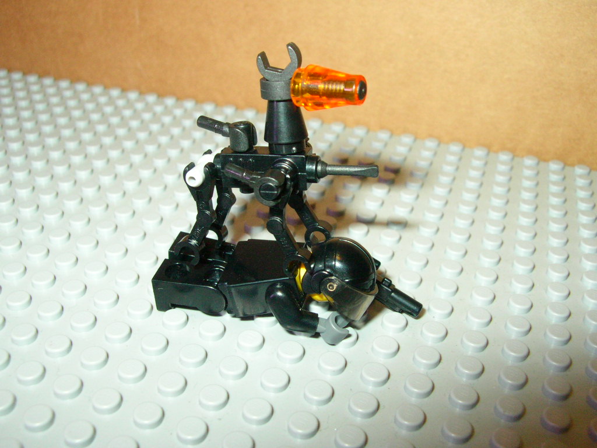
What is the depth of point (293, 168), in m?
0.104
